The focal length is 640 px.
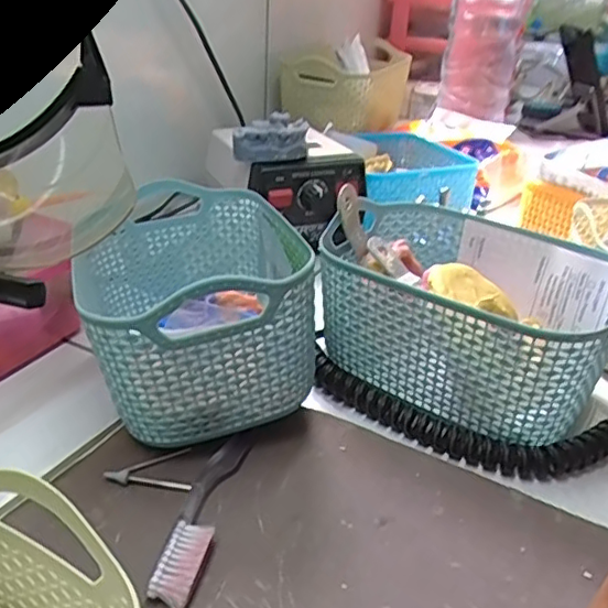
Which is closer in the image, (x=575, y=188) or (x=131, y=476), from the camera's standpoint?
(x=131, y=476)

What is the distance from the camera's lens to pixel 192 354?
0.963 feet

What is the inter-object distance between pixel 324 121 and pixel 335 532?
51.5 cm

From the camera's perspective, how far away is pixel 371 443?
344mm

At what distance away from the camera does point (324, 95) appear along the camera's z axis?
687 millimetres

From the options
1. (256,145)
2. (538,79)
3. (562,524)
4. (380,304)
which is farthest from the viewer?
(538,79)

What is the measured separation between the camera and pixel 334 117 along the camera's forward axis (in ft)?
2.300

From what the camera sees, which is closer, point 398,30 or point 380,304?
point 380,304

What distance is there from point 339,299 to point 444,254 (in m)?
0.109

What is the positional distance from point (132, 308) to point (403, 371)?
0.191 m

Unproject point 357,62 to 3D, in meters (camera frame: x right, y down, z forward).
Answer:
(0.059, -0.269, 0.716)

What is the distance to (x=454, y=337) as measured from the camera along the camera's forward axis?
326 millimetres

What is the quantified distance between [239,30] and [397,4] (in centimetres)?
32.3

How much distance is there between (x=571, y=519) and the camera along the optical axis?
30.4cm

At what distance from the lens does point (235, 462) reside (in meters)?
0.324

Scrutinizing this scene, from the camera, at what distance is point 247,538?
28.7cm

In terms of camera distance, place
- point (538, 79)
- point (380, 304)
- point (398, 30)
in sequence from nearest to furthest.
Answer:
1. point (380, 304)
2. point (398, 30)
3. point (538, 79)

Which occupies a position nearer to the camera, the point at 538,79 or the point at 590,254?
the point at 590,254

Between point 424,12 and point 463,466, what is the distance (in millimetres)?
732

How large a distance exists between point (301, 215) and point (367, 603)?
0.330 metres

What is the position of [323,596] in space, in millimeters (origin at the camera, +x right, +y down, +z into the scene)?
(8, 119, 263)

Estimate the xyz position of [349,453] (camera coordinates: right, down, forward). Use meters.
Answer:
(0.024, 0.078, 0.337)

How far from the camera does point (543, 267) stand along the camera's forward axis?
400mm
